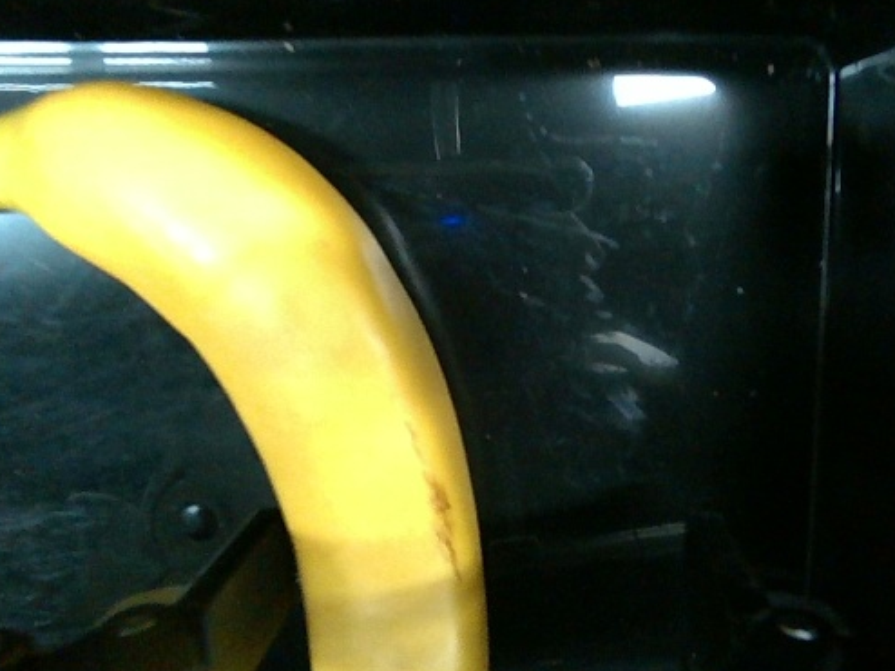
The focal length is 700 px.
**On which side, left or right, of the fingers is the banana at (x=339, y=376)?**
left

